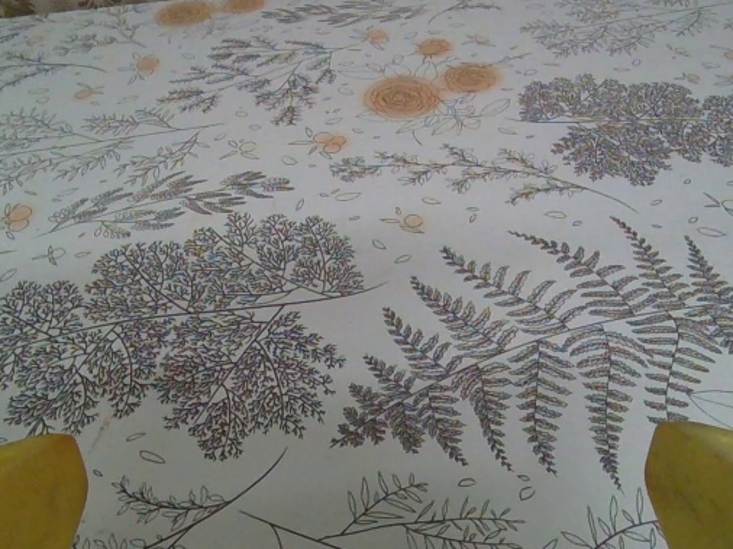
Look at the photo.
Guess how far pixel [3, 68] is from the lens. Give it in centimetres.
Roughly 34 cm from the viewpoint.
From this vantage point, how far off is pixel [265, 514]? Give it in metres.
I'd estimate 0.16 m.
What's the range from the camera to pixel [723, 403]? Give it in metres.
About 0.18 m from the camera.
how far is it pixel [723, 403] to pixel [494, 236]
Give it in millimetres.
Straight line: 96 mm.
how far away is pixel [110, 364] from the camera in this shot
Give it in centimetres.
Its depth is about 20 cm.
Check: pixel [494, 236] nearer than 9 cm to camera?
No
